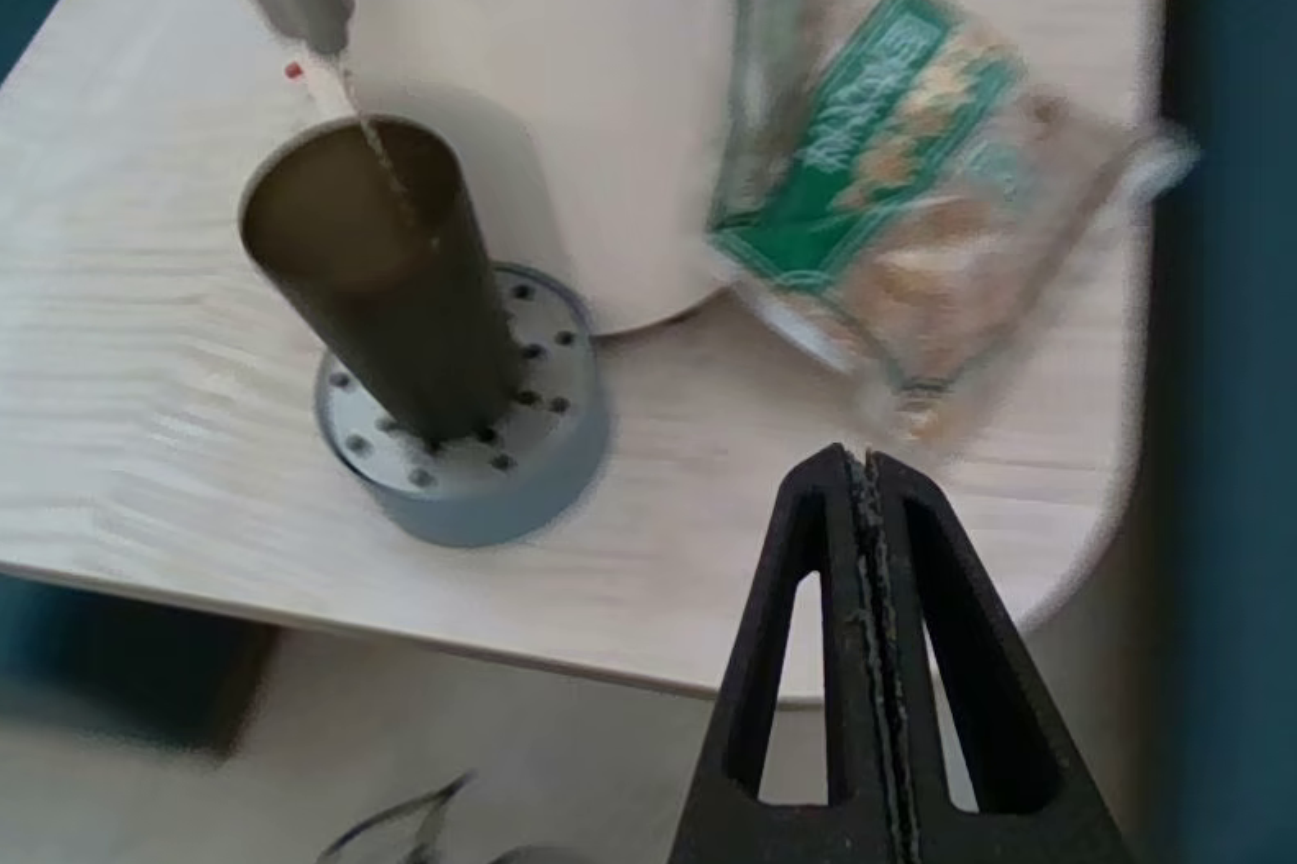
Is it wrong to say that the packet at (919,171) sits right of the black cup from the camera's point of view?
no
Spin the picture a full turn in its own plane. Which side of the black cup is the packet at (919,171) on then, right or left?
right
